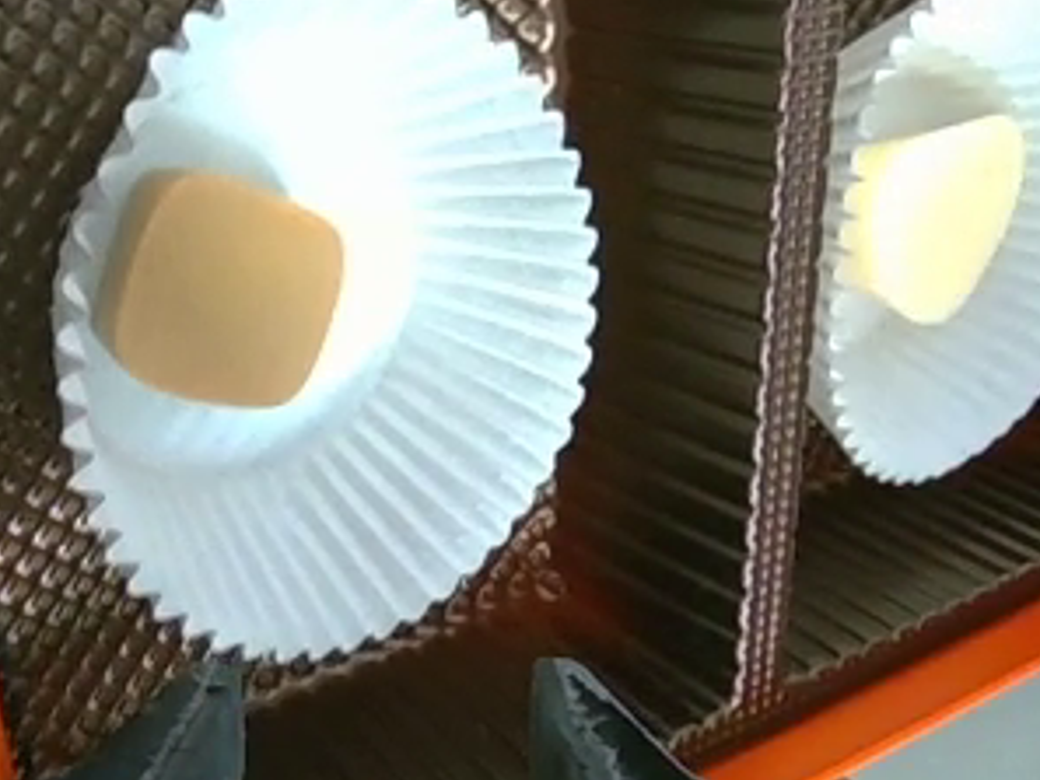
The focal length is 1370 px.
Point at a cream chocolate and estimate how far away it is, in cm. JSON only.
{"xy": [940, 211], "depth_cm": 20.3}
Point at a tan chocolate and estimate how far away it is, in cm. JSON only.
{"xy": [225, 285], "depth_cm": 15.2}
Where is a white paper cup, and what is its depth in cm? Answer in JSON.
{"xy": [425, 466], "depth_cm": 17.6}
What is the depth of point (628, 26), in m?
0.170
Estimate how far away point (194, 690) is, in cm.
13.5
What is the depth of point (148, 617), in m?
0.172
